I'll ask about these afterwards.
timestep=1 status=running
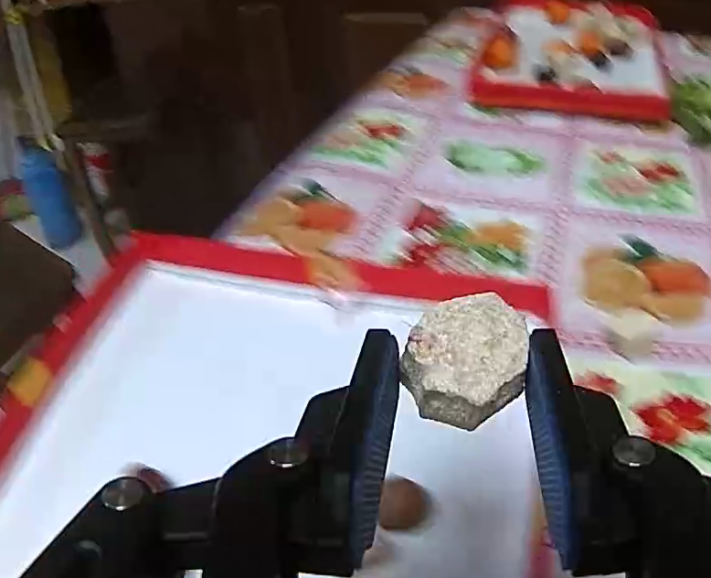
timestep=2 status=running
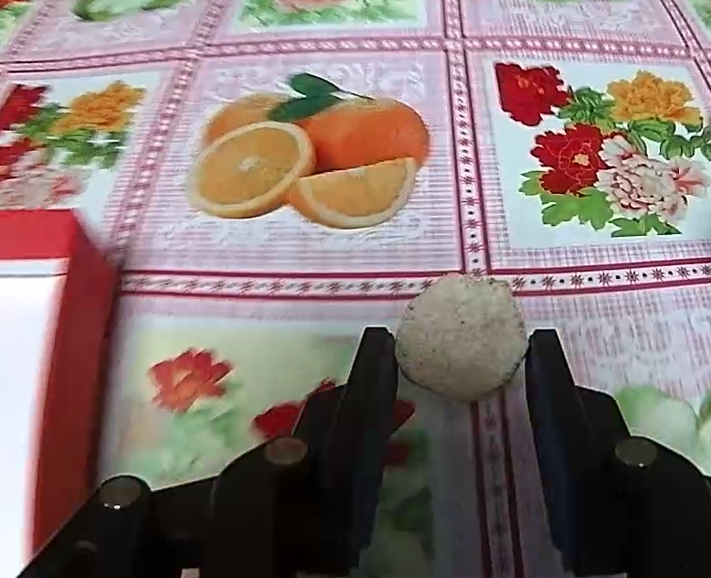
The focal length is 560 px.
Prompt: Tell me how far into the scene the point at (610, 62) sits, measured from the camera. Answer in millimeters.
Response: About 214 mm

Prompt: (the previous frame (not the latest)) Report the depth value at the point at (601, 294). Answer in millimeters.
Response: About 314 mm

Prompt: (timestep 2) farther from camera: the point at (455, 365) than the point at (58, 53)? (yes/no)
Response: No

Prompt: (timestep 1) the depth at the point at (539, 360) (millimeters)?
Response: About 101 mm

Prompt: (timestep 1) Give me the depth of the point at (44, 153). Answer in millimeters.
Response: About 1564 mm

